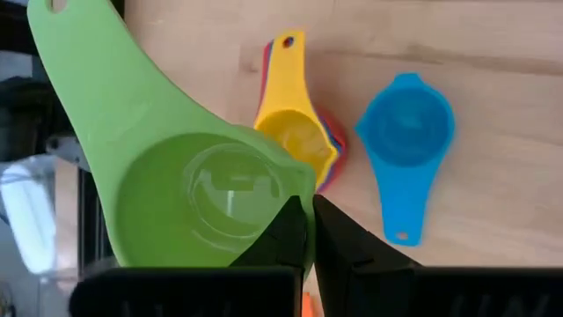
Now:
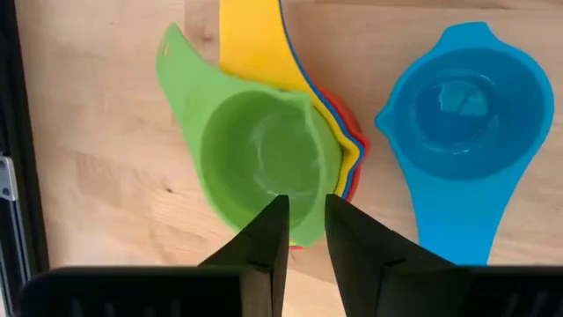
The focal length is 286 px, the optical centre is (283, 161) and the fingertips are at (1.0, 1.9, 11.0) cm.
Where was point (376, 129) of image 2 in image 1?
[358, 135]
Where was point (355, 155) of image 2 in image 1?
[334, 153]
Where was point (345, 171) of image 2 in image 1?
[327, 164]
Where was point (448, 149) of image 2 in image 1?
[399, 147]
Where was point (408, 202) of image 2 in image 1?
[374, 181]
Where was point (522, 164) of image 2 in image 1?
[439, 157]
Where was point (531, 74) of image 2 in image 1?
[442, 104]
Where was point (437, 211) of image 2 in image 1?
[390, 185]
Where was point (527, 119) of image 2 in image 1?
[442, 130]
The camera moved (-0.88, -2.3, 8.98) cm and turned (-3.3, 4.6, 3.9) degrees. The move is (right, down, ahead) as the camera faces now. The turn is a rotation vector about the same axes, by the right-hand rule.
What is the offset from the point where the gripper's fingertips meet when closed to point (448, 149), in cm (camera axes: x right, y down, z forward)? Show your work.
Match in image 1: (399, 147)
Lens distortion: small
Without the rotation = (399, 147) rotated by (3.3, -4.6, -3.9) degrees = (372, 124)
Parallax in x = 372 - 448 = -76 px
Pixels from centre = 372 - 283 = 89 px
Depth = (focal length * move right - pixels from centre * move ahead) / parallax = (286 * (-0.88) - 89 * 8.98) / (-76) = (-251.68 - 799.22) / (-76) = -1050.9 / (-76) = 13.8 cm
Right of the camera = (x - centre x) * depth / focal length = (448 - 283) * 13.8 / 286 = 8.0 cm
Down from the camera = (y - centre y) * depth / focal length = (149 - 161) * 13.8 / 286 = -0.6 cm
Offset = (right, down, depth) - fingertips = (8.0, -0.6, 13.8) - (1.0, 1.9, 11.0) = (7.0, -2.5, 2.8) cm
Between the fingers? no
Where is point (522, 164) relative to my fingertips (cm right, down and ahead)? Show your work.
Match in image 1: (439, 157)
Lens distortion: small
Without the rotation = (439, 157) rotated by (3.3, -4.6, -3.9) degrees = (410, 131)
Parallax in x = 410 - 522 = -112 px
Pixels from centre = 410 - 283 = 127 px
Depth = (focal length * move right - pixels from centre * move ahead) / parallax = (286 * (-0.88) - 127 * 8.98) / (-112) = (-251.68 - 1140.46) / (-112) = -1392.14 / (-112) = 12.4 cm
Right of the camera = (x - centre x) * depth / focal length = (522 - 283) * 12.4 / 286 = 10.4 cm
Down from the camera = (y - centre y) * depth / focal length = (164 - 161) * 12.4 / 286 = 0.1 cm
Offset = (right, down, depth) - fingertips = (10.4, 0.1, 12.4) - (1.0, 1.9, 11.0) = (9.4, -1.8, 1.4) cm
Between the fingers? no
